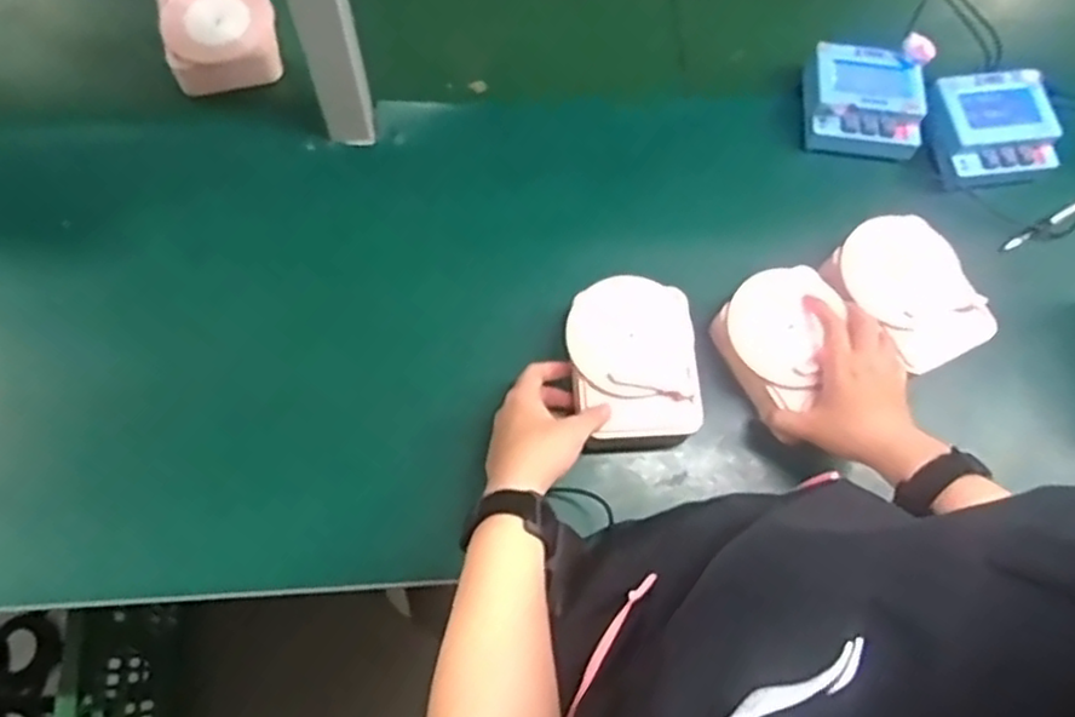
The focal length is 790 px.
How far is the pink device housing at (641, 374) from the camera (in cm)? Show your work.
Edges: (633, 275), (633, 450)
Physical size ≈ 14.4 cm
Apparent size = 450 − 275 = 175 px
Depth = focal length × physical size ÷ apparent size = 790 × 14.4 ÷ 175 = 65.0 cm
